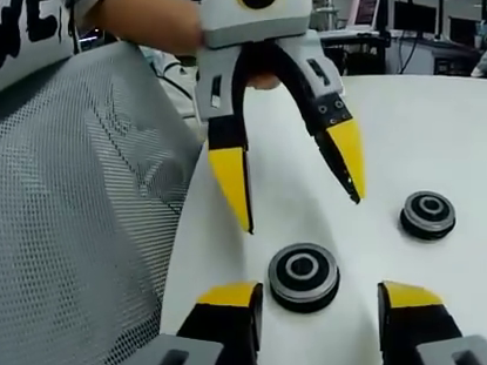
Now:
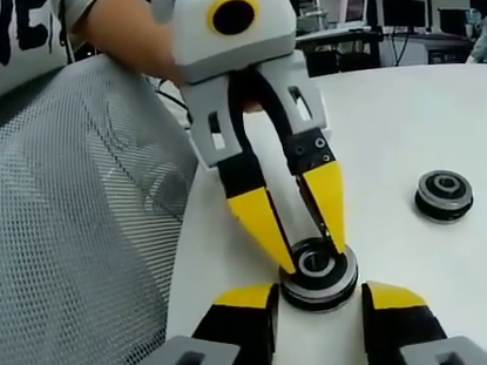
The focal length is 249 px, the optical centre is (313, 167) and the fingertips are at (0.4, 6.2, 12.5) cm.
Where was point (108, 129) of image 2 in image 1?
[110, 115]
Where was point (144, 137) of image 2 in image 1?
[145, 123]
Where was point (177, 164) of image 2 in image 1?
[176, 153]
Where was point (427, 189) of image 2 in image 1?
[412, 209]
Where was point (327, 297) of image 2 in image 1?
[311, 298]
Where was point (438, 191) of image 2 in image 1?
[422, 213]
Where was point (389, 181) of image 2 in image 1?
[378, 195]
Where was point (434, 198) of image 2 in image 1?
[418, 219]
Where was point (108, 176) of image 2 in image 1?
[107, 161]
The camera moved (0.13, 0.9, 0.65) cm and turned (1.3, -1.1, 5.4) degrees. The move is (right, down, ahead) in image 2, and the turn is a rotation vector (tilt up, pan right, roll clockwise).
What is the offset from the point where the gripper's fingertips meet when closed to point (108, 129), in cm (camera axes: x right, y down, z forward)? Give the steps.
In image 1: (110, 115)
Lens distortion: too large to triangulate
Depth by eye ≈ 17.6 cm
Right of the camera ≈ -19.6 cm
Down from the camera ≈ -3.6 cm
Offset = (right, down, depth) − fingertips = (-19.6, -3.6, 17.6) − (0.4, 6.2, 12.5) = (-20.0, -9.8, 5.1) cm
Would the fingertips close on that exact spot? no
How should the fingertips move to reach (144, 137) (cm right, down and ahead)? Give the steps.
In image 1: (145, 123)
Lens distortion: too large to triangulate
Depth by eye ≈ 22.3 cm
Right of the camera ≈ -18.2 cm
Down from the camera ≈ -3.2 cm
Offset = (right, down, depth) − fingertips = (-18.2, -3.2, 22.3) − (0.4, 6.2, 12.5) = (-18.6, -9.4, 9.8) cm
Would the fingertips close on that exact spot? no
